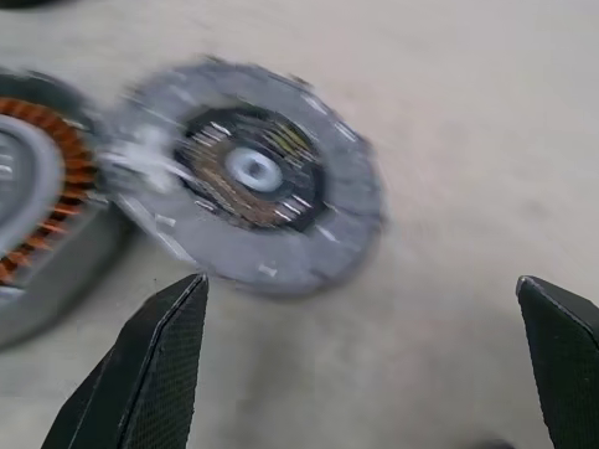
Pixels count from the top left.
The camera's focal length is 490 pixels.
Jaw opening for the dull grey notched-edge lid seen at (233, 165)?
3.8 inches.
